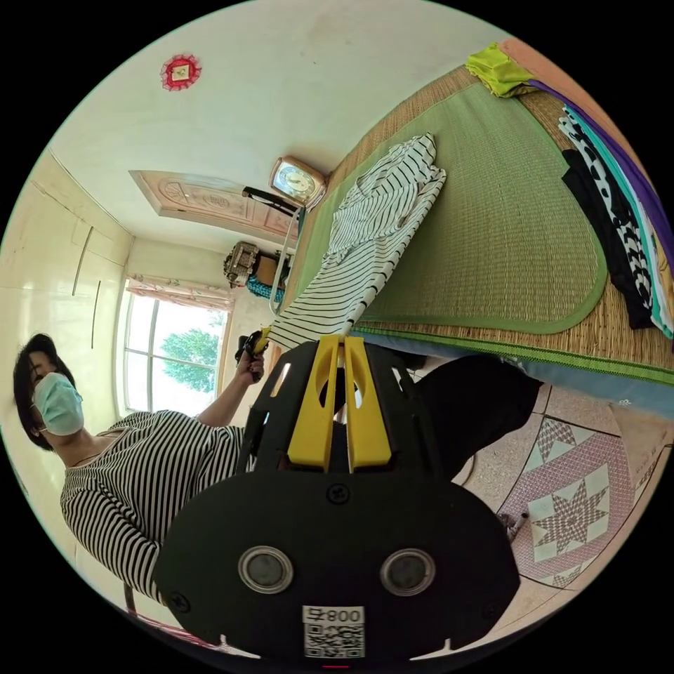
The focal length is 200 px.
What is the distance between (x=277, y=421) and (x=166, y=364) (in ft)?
12.901

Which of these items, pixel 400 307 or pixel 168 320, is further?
pixel 168 320

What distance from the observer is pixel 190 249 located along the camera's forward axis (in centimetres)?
247.0

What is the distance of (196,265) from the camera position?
257.7 centimetres

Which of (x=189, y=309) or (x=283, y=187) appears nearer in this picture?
(x=283, y=187)

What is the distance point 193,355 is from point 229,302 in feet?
3.717

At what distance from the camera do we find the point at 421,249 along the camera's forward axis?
0.323 meters

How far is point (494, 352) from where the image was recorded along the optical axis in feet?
0.623

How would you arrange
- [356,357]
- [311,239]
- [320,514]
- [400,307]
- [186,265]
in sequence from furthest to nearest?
1. [186,265]
2. [311,239]
3. [400,307]
4. [356,357]
5. [320,514]

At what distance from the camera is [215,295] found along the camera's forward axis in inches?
109.00

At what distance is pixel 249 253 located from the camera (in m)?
2.294

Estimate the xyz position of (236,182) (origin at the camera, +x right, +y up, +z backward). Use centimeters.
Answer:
(-78.9, 122.6, -109.7)

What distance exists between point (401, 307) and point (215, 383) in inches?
143.23

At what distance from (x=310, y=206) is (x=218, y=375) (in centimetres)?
302.2

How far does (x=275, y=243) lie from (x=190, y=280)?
1.657 m

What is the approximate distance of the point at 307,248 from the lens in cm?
107.6

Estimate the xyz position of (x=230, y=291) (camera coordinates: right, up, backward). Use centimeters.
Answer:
(-179.3, 80.9, -290.9)

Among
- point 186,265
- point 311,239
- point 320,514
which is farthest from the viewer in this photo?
point 186,265

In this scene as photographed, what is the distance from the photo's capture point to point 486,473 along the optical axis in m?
0.508

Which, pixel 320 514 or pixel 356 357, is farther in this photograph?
pixel 356 357

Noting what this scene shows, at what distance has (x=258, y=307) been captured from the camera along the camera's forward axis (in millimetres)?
3204

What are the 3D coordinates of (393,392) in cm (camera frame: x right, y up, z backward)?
(2.3, -2.2, -8.0)

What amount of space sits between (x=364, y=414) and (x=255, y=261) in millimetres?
2848
